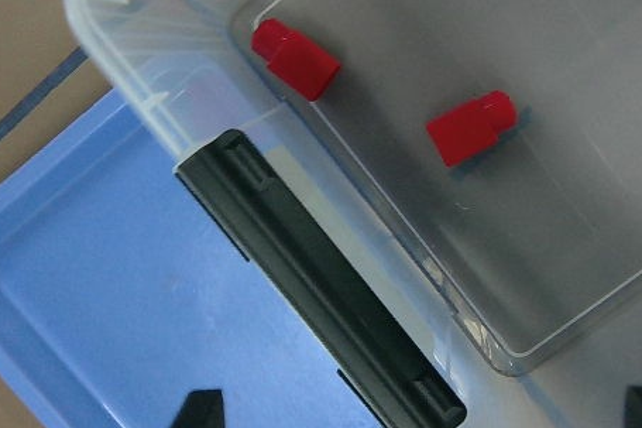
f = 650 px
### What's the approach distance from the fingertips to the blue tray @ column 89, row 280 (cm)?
Close to 32 centimeters.

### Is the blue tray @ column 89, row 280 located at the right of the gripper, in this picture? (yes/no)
no

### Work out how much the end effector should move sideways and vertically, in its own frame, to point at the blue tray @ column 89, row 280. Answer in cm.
You'd move 22 centimeters to the left and 7 centimeters down.

